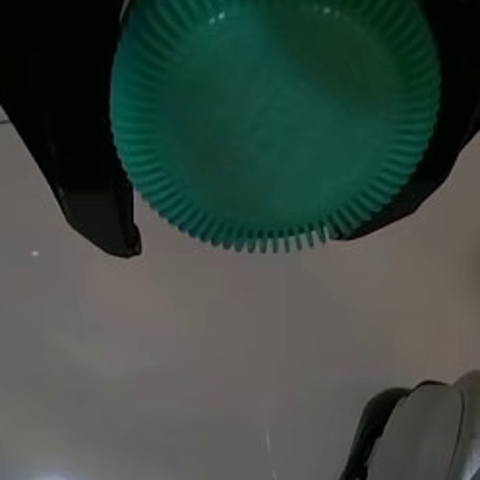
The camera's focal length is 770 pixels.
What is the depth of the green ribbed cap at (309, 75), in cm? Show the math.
Real size ≈ 2.9 cm
Opposite edges: (113, 75), (440, 75)
Apparent size = 440 - 113 = 327 px
Depth = focal length × real size / apparent size = 770 × 2.9 / 327 = 6.8 cm
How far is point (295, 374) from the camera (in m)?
0.605
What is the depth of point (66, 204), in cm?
8.5
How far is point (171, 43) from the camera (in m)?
0.066
